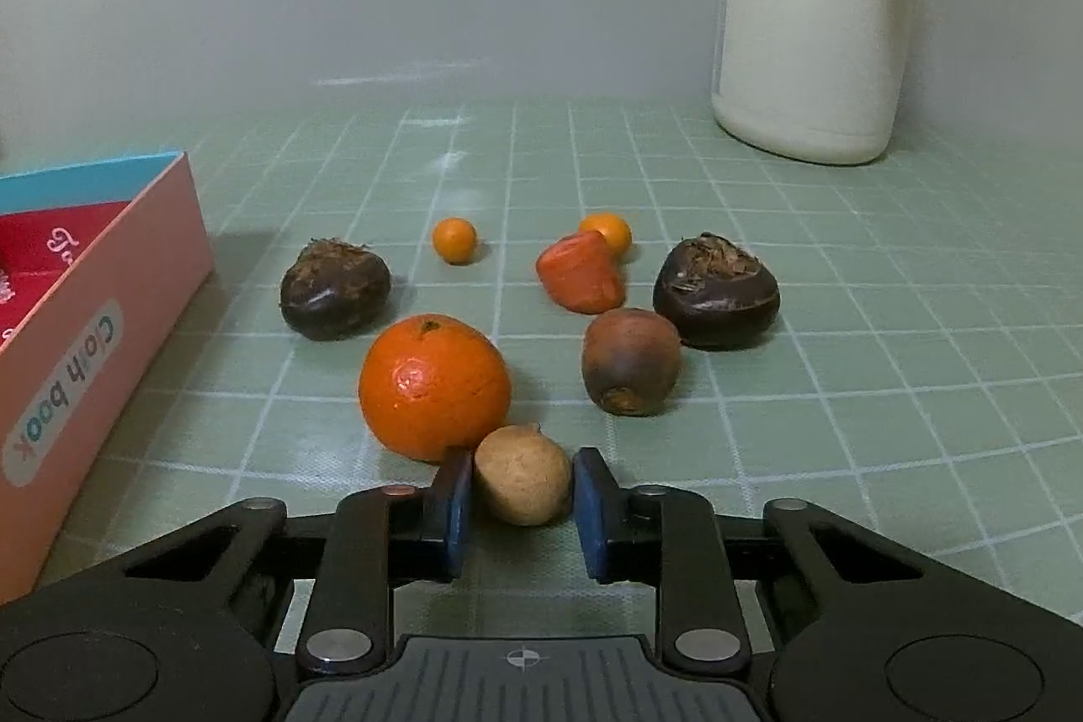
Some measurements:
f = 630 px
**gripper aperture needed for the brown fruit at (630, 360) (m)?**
~0.030 m

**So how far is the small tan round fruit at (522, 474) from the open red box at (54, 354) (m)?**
~0.141 m

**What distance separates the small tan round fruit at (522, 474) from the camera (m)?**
~0.138 m

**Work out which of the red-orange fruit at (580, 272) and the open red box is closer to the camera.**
The open red box

